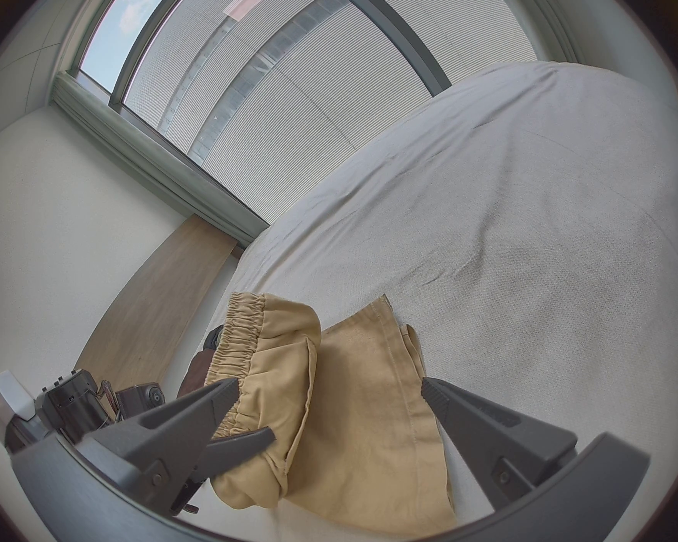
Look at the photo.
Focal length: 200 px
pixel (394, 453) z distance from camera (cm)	13
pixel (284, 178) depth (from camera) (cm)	118
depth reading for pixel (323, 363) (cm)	25
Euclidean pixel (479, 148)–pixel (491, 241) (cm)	24
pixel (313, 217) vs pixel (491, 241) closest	pixel (491, 241)
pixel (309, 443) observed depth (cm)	19
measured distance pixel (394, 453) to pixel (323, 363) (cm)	14
